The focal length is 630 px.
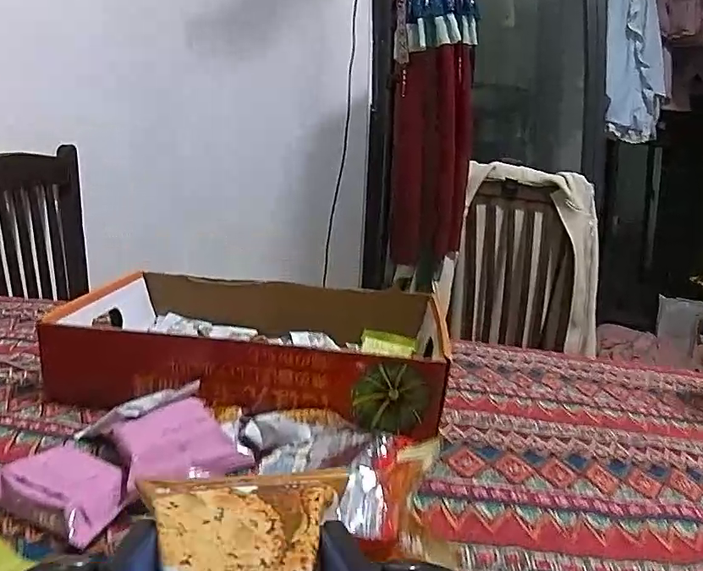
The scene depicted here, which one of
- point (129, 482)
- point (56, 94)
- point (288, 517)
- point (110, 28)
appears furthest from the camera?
point (110, 28)

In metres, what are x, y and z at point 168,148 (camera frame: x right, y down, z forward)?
(-0.539, -0.429, 1.835)

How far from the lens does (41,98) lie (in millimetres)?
1168

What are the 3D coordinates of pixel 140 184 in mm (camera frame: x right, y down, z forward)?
(-573, -291, 1663)

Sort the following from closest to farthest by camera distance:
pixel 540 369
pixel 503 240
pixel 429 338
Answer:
pixel 429 338
pixel 540 369
pixel 503 240

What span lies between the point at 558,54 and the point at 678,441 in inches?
69.13

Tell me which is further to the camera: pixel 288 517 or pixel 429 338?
pixel 429 338

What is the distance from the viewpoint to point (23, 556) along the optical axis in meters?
0.270

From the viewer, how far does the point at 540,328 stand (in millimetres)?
1680

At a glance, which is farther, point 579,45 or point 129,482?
point 579,45

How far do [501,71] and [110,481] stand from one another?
1.969 meters

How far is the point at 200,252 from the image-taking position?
2.046 meters

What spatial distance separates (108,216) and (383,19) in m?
1.003

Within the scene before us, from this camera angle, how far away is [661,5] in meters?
2.491

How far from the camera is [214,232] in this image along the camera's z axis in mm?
2035

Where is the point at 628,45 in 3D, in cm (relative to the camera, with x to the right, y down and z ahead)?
(113.0, -98.3, 222.1)

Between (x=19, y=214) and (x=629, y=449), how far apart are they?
1099 mm

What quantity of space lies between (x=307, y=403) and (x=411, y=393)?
75mm

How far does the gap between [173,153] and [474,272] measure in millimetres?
968

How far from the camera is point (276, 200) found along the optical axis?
6.603 ft

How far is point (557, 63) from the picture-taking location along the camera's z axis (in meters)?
1.943

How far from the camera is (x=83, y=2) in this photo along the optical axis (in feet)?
4.196

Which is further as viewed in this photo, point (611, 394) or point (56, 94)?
point (56, 94)
